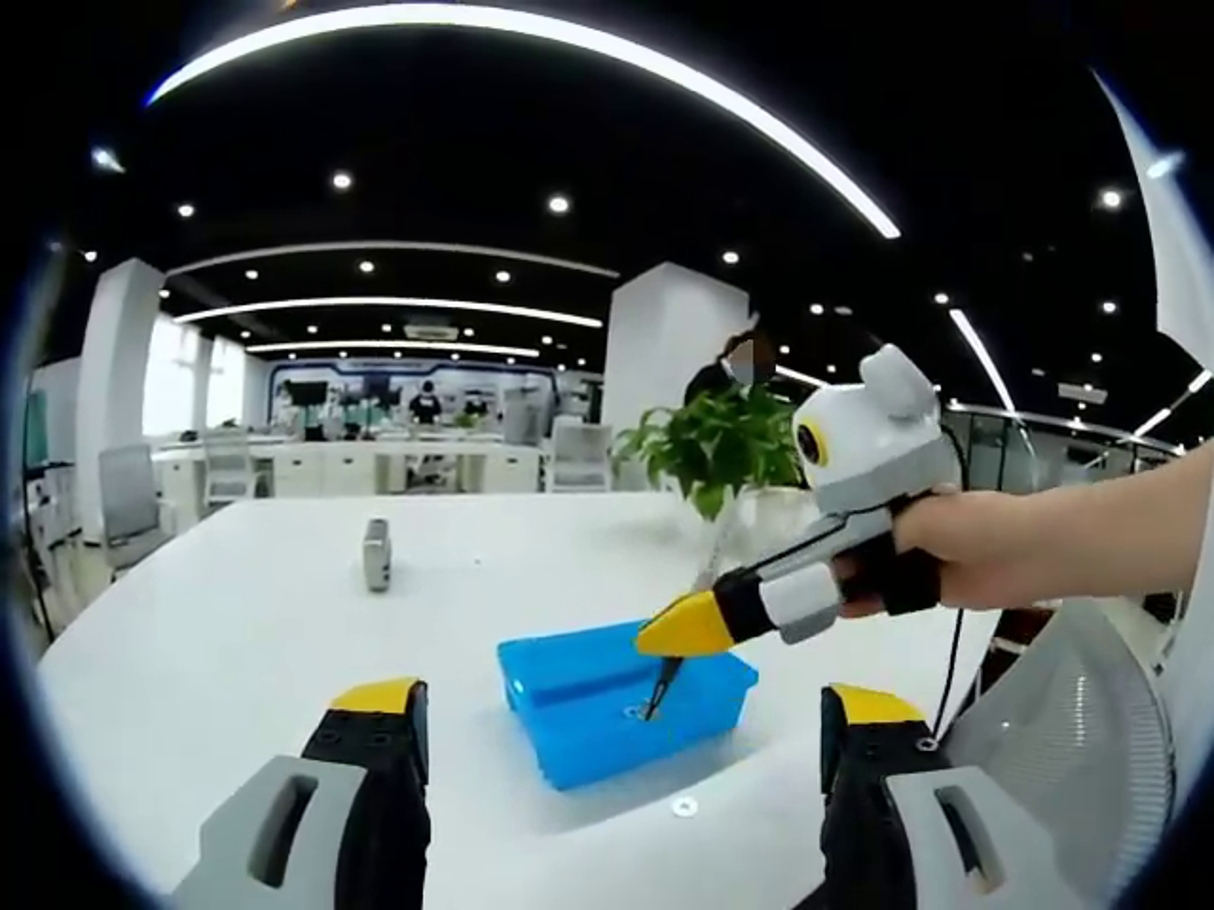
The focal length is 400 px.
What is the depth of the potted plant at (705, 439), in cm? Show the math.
Physical span ≈ 21.5 cm
Edge pixels: (694, 399), (723, 507)
Apparent span = √((723 − 694)² + (507 − 399)²) = 112 px
Depth = focal length × physical span / apparent span = 400 × 21.5 / 112 = 76.8 cm
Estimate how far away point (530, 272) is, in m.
3.80
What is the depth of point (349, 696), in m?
0.08
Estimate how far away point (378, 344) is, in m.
4.37
